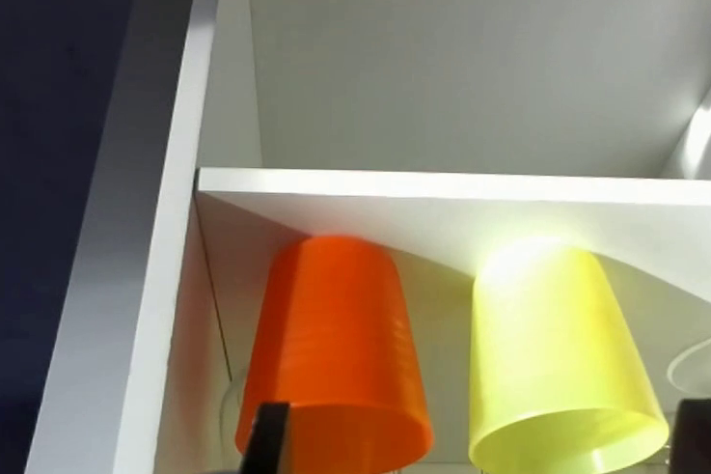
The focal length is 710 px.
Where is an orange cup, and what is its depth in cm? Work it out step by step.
Pixel: (339, 347)
Edges: (251, 357), (416, 357)
Size in the image = 416 - 251 = 165 px
True size ≈ 6.3 cm
Distance from the camera = focal length · true size / size in the image = 710 · 6.3 / 165 = 27.1 cm
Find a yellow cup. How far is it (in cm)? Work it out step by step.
Pixel: (552, 350)
Edges: (470, 360), (643, 362)
Size in the image = √((643 - 470)² + (362 - 360)²) = 173 px
True size ≈ 6.7 cm
Distance from the camera = focal length · true size / size in the image = 710 · 6.7 / 173 = 27.5 cm
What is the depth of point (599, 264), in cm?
30.6
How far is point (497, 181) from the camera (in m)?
0.29
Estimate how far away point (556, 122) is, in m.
0.56
